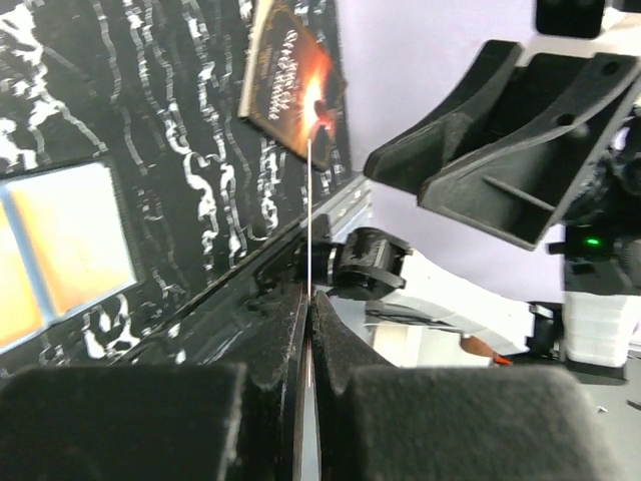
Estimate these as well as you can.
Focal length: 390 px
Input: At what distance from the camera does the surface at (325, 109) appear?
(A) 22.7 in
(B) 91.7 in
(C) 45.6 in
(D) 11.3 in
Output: (A)
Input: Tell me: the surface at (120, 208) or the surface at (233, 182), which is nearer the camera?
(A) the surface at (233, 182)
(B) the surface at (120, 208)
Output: (B)
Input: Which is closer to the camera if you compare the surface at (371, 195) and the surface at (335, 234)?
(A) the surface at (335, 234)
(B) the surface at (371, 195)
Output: (A)
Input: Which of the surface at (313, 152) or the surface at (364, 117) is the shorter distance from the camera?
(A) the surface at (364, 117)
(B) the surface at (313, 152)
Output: (B)
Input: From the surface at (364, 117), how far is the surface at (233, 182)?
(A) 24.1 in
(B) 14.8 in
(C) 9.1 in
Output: (B)
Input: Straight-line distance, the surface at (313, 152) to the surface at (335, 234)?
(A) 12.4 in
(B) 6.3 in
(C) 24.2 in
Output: (B)
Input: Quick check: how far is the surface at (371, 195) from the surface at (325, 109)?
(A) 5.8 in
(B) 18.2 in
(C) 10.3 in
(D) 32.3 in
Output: (C)
